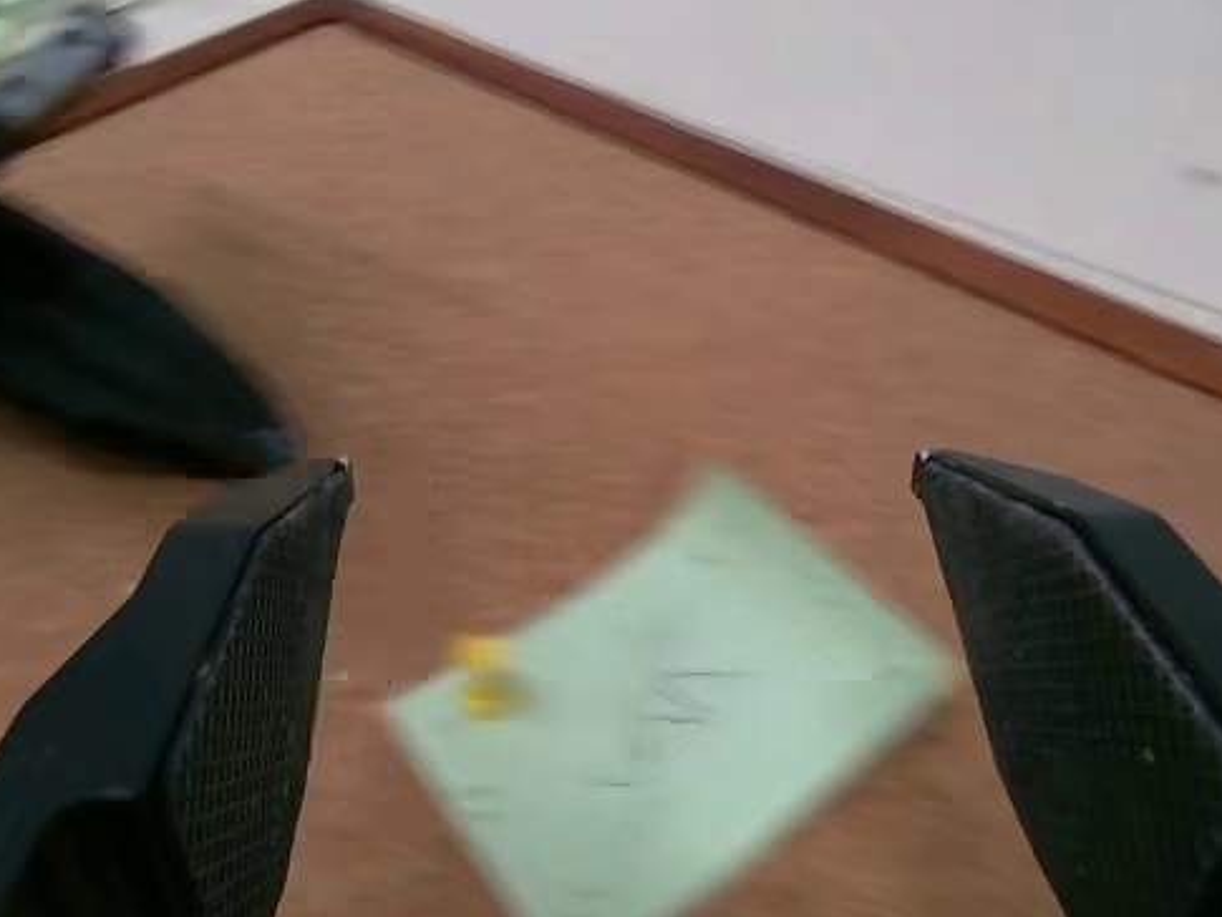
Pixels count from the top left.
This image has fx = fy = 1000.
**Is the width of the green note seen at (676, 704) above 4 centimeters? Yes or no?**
yes

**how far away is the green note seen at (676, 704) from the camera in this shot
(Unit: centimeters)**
15.9 centimeters

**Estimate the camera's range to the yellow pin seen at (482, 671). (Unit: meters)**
0.161 meters

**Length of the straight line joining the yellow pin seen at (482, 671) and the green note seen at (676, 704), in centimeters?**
3.2 centimeters

